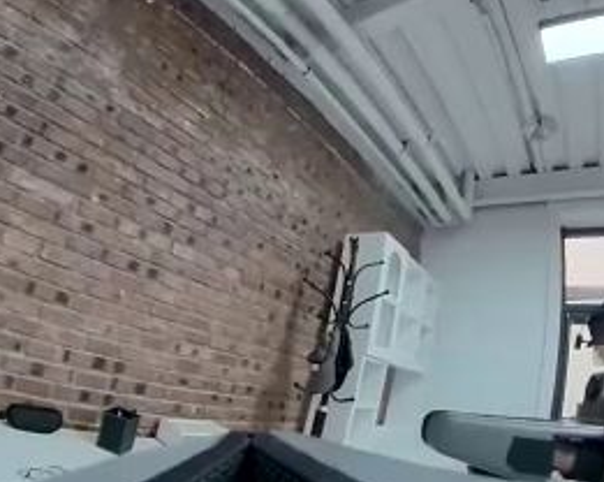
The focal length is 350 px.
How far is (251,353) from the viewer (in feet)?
5.054

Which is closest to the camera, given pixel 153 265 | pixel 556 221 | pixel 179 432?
pixel 179 432

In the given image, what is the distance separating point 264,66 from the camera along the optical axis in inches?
67.66

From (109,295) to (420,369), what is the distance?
6.951ft

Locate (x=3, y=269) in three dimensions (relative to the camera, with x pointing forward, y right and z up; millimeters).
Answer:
(784, -850, -73)

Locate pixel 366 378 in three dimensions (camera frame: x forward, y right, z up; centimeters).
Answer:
(176.4, 35.3, -71.8)

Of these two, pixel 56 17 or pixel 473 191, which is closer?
pixel 56 17

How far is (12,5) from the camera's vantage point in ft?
2.586

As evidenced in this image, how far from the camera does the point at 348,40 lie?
150.0cm

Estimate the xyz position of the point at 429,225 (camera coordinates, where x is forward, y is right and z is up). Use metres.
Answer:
(3.191, 1.170, 0.144)

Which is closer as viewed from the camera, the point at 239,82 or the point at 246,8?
the point at 246,8

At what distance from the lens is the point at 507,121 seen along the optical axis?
232.9 cm

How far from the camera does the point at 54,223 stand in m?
0.915

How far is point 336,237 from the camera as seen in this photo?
2.125 meters

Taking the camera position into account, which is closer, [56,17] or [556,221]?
[56,17]

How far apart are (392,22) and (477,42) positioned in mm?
605

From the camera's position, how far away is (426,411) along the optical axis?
2.479m

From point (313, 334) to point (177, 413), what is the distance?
90.0 centimetres

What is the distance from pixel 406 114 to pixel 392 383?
6.435 ft

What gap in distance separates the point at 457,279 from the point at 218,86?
7.806ft

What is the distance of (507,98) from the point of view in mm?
2139

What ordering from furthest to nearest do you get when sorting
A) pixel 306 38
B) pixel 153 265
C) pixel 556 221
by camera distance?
1. pixel 556 221
2. pixel 306 38
3. pixel 153 265

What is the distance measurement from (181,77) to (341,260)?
1.359 metres
